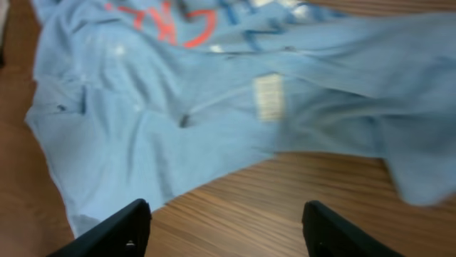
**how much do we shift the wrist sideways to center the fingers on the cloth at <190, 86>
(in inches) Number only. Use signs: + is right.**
-1.8

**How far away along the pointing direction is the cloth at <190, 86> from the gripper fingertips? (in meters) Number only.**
0.210

